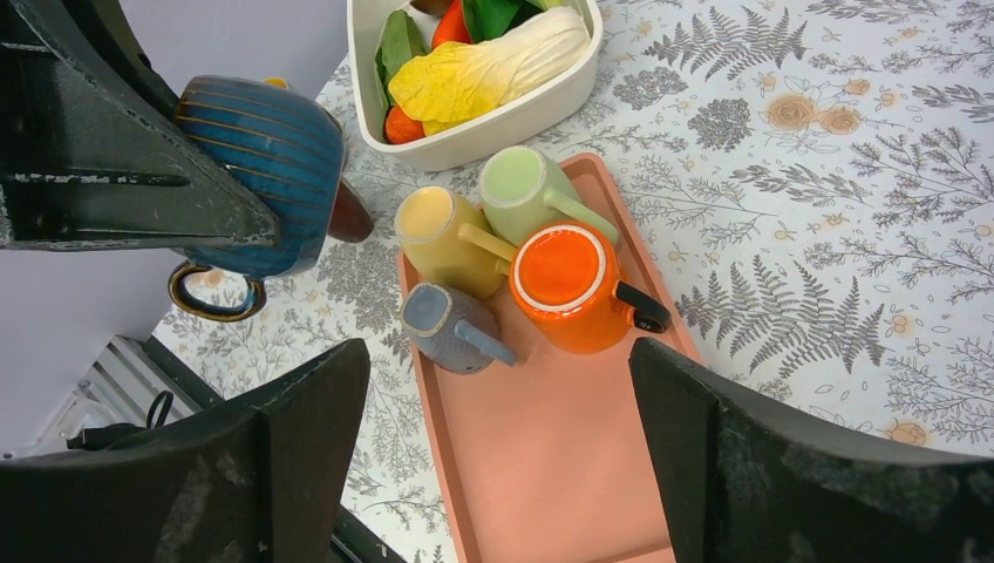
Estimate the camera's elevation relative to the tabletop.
17.1 in
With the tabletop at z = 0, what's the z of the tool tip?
11.8 in
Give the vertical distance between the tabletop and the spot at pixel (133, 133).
13.8 in
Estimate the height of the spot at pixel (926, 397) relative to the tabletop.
0.0 in
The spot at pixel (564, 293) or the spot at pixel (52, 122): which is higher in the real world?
the spot at pixel (52, 122)
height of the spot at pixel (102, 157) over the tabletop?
13.9 in
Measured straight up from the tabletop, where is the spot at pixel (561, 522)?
0.6 in
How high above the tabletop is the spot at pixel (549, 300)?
4.0 in
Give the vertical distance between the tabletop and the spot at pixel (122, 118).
14.0 in
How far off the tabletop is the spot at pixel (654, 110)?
0.0 in
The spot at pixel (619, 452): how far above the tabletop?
0.6 in
